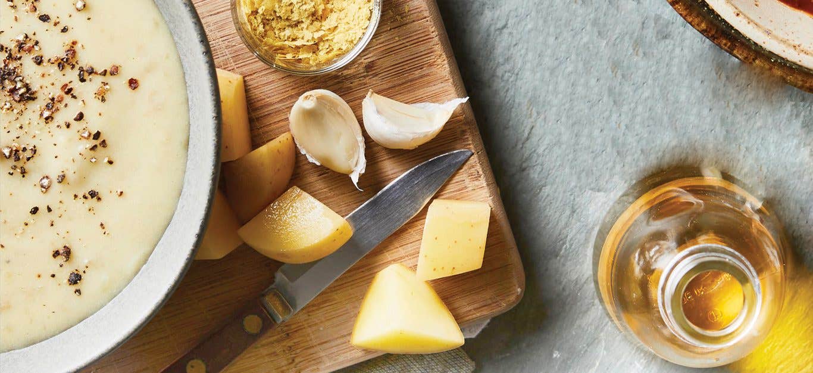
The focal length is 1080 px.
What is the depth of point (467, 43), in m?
0.400
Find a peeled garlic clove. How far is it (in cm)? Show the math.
Location: (404, 120)
Endpoints: (364, 121), (468, 99)
Span in pixels = sqrt((468 - 364)**2 + (121 - 99)**2) = 106 px
Actual span ~ 3.5 cm
Distance = focal length * actual span / span in pixels = 1080 * 3.5 / 106 = 35.7 cm
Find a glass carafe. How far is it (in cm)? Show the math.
Location: (691, 267)
Endpoints: (637, 184), (748, 352)
Span in pixels = sqrt((748 - 637)**2 + (352 - 184)**2) = 201 px
Actual span ~ 7.0 cm
Distance = focal length * actual span / span in pixels = 1080 * 7.0 / 201 = 37.6 cm
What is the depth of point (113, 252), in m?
0.325
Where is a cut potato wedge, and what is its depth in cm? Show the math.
Location: (404, 316)
Endpoints: (362, 302), (462, 336)
Span in pixels = sqrt((462 - 362)**2 + (336 - 302)**2) = 106 px
Actual span ~ 3.6 cm
Distance = focal length * actual span / span in pixels = 1080 * 3.6 / 106 = 36.7 cm
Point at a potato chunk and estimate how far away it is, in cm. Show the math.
Location: (296, 229)
Endpoints: (237, 230), (351, 228)
Span in pixels = sqrt((351 - 237)**2 + (230 - 228)**2) = 114 px
Actual span ~ 3.8 cm
Distance = focal length * actual span / span in pixels = 1080 * 3.8 / 114 = 36.0 cm
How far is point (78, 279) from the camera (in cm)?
32.7
